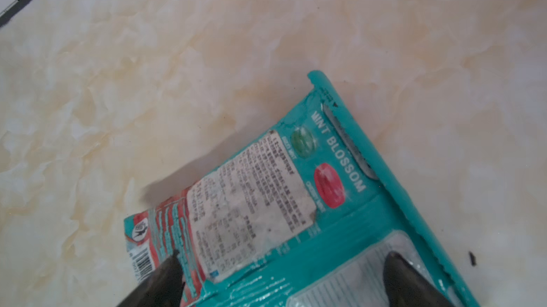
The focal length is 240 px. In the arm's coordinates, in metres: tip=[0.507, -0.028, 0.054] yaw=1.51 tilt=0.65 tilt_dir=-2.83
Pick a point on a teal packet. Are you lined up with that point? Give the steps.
Teal packet: pixel (282, 188)
Spot straight below the gripper: (286, 255)
Gap right in the picture ≈ -0.002 m
Gap up in the picture ≈ 0.027 m
Picture right, in the arm's axes = (cos(yaw), sin(yaw)) = (cos(1.51), sin(1.51)) = (0.061, 0.998)
Picture up, in the arm's axes = (-sin(yaw), cos(yaw)) = (-0.998, 0.061)
Move = gap right · picture right + gap up · picture up = -0.002 · (0.061, 0.998) + 0.027 · (-0.998, 0.061) = (-0.027, 0.000) m
New position = tip + move = (0.507, -0.028) + (-0.027, 0.000) = (0.480, -0.028) m
Distance to move = √((-0.027)² + 0.000²) = 0.027 m
Lined up (within 0.02 m)? 0.027 ≥ 0.02, so no
